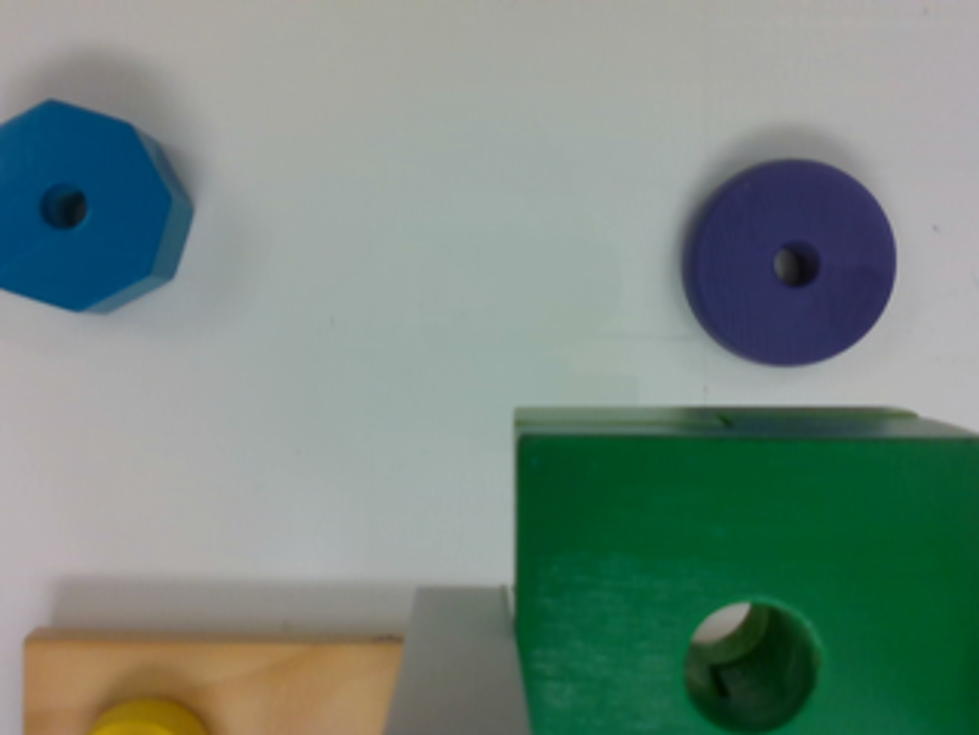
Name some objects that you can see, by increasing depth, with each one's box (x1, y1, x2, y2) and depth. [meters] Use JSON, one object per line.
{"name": "blue octagonal block", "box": [0, 101, 193, 312], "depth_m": 0.333}
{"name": "wooden board", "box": [24, 631, 401, 735], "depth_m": 0.344}
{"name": "purple round block", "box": [682, 159, 896, 364], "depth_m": 0.361}

